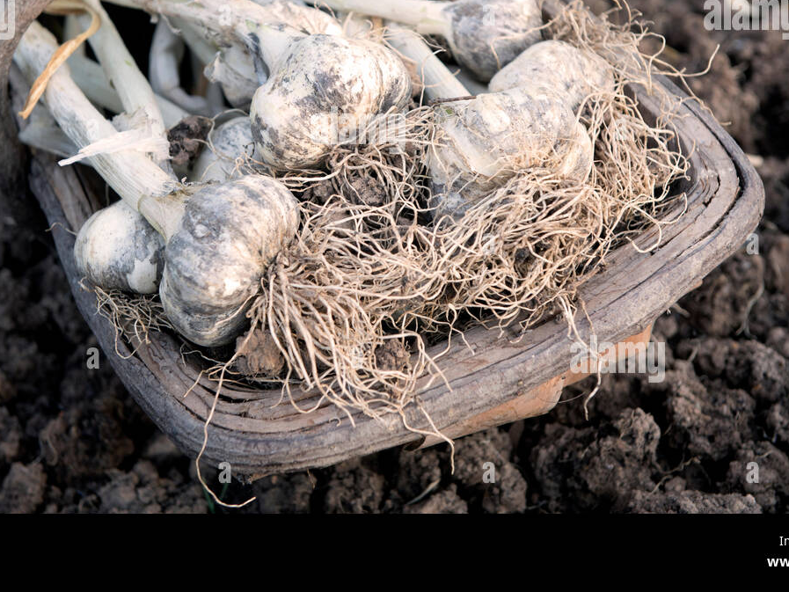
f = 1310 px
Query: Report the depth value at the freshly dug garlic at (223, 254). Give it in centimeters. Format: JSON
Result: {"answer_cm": 43.1}
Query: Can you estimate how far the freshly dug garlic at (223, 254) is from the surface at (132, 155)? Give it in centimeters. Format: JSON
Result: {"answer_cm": 7.5}
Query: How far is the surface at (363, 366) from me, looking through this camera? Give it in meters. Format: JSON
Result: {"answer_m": 0.435}
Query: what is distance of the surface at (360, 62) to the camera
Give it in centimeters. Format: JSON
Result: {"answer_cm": 45.5}
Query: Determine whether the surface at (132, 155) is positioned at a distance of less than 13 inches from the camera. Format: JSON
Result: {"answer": false}
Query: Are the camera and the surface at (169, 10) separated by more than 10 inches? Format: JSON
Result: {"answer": true}
